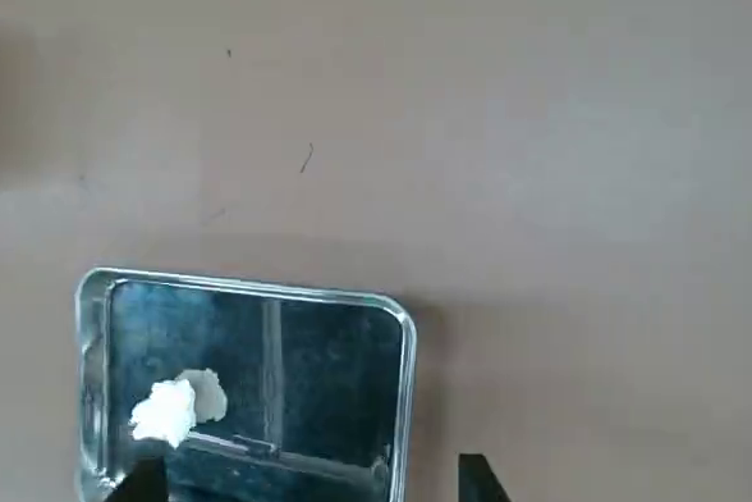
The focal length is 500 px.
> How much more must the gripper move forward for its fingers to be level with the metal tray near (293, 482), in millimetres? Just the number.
181
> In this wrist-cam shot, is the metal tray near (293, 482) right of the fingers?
No
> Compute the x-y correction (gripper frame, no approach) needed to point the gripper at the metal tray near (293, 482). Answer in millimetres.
left by 28, then down by 105
